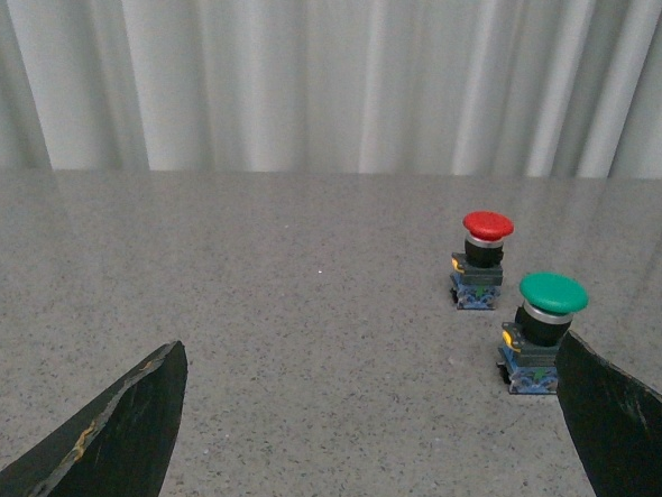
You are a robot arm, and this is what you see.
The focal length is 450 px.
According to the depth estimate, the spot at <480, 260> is 360 mm from the camera.
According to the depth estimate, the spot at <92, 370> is 309 mm from the camera.
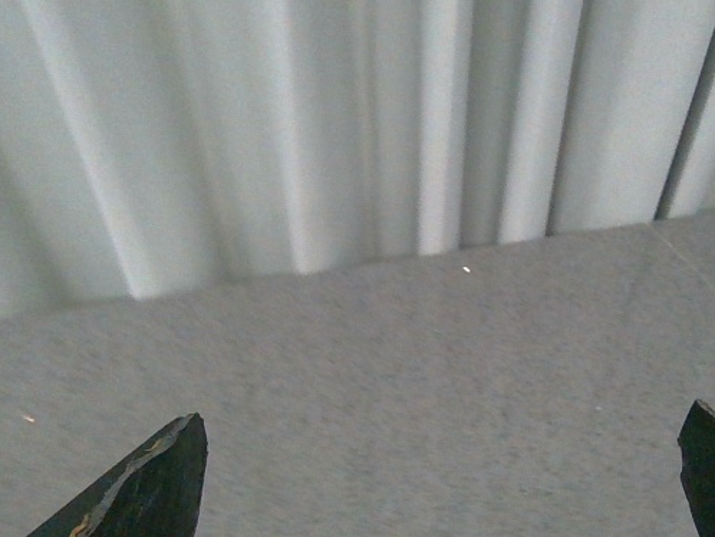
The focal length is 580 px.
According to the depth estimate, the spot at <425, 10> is 445 mm from the camera.
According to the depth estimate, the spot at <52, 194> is 464 mm from the camera.
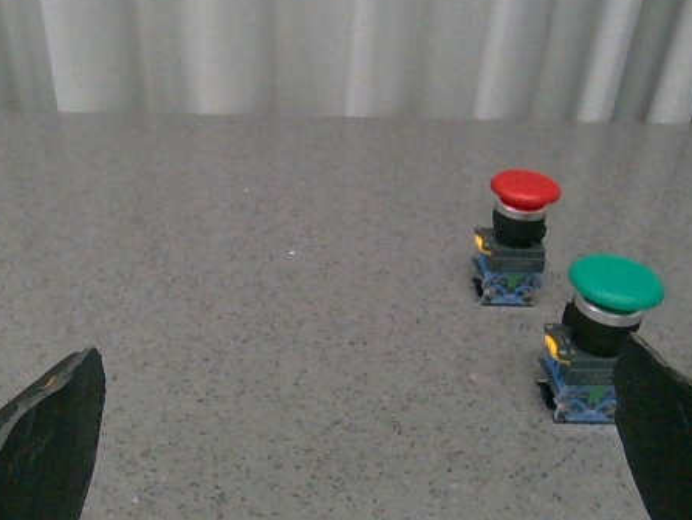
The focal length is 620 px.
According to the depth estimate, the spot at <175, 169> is 542 mm from the camera.
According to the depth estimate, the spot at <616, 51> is 669 mm from the camera.
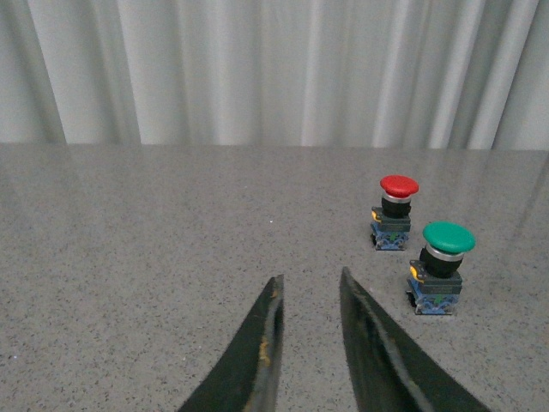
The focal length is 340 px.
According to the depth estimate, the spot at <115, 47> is 624 mm from the camera.
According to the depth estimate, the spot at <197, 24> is 603 mm from the camera.
